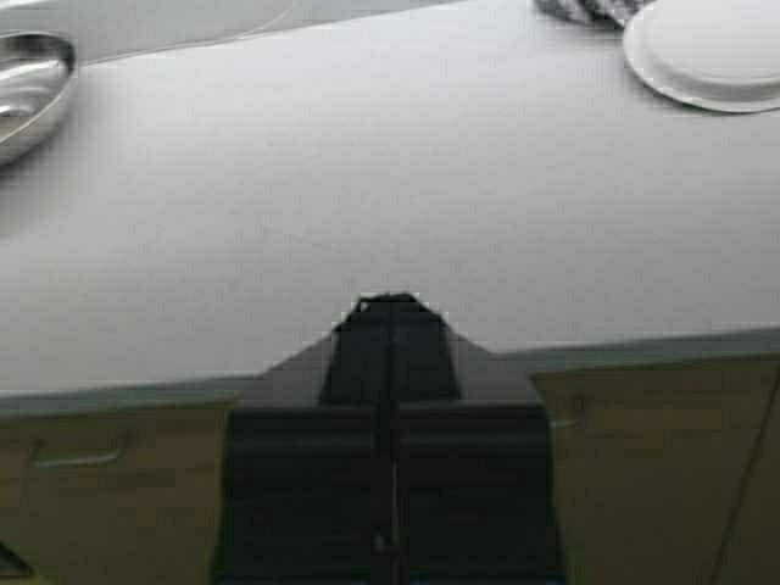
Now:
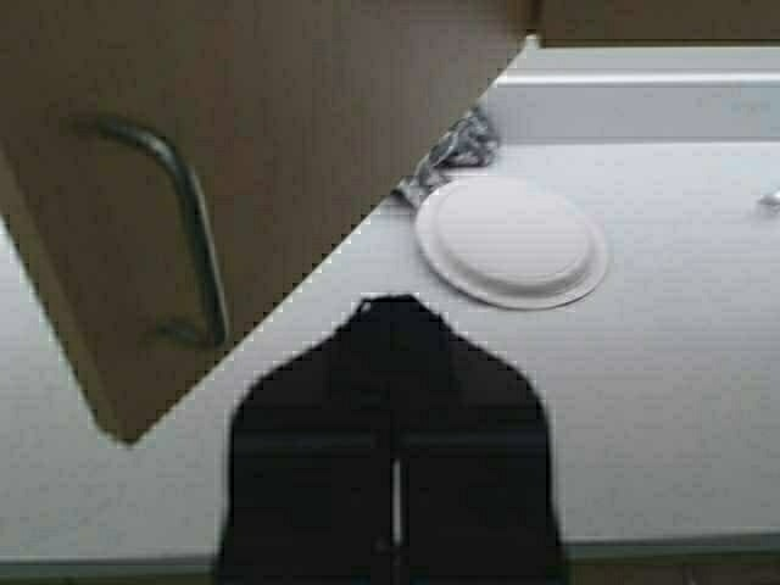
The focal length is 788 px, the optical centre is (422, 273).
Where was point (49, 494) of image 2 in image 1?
[271, 294]
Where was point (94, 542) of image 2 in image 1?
[317, 328]
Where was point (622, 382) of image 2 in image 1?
out of view
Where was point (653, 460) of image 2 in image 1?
out of view
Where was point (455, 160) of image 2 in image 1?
out of view
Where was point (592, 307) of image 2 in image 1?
out of view
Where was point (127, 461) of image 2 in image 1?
[338, 263]
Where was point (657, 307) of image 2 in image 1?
out of view
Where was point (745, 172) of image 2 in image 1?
out of view
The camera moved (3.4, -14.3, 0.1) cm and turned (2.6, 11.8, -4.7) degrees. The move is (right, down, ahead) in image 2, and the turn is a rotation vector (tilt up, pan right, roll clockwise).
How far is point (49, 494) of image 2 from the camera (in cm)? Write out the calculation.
Match in image 1: (271, 294)
Lens distortion: small
Corrected for the turn = (271, 294) rotated by (-2.6, -11.8, 4.7) degrees = (90, 312)
Disparity in y = 312 - 494 = -182 px
Pixels from centre = 312 - 273 = 39 px
Depth = (focal length * move down - pixels from centre * move ahead) / disparity = (788 * (-14.3) - 39 * 0.1) / (-182) = (-11268.4 - 3.9) / (-182) = -11272.3 / (-182) = 61.9 cm
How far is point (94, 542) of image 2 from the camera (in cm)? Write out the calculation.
Match in image 1: (317, 328)
Lens distortion: small
Corrected for the turn = (317, 328) rotated by (-2.6, -11.8, 4.7) degrees = (138, 352)
Disparity in y = 352 - 542 = -190 px
Pixels from centre = 352 - 273 = 79 px
Depth = (focal length * move down - pixels from centre * move ahead) / disparity = (788 * (-14.3) - 79 * 0.1) / (-190) = (-11268.4 - 7.9) / (-190) = -11276.3 / (-190) = 59.3 cm
